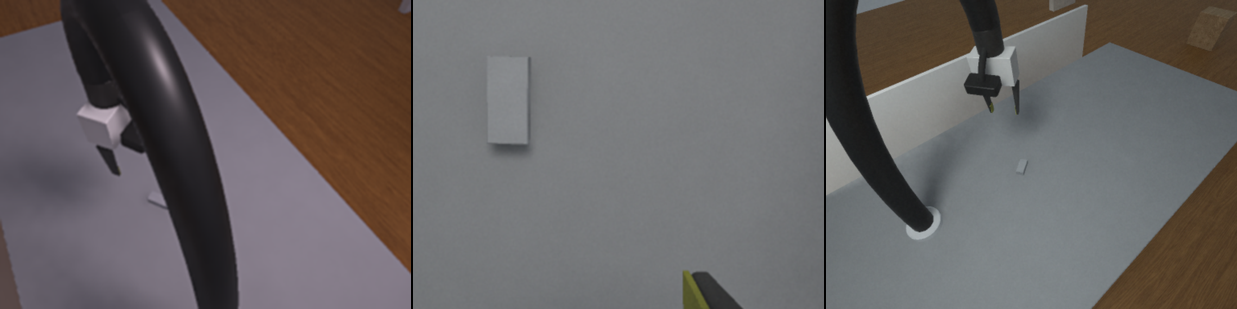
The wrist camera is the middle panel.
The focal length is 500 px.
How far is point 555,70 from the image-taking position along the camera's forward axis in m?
0.294

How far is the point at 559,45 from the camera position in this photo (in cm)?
29.2

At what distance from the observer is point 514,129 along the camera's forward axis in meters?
0.282

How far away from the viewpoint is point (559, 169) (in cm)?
30.6

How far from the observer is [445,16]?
0.284m

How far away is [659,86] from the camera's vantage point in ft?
0.986

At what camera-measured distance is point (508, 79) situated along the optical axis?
0.276 meters

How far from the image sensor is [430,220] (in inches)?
12.07
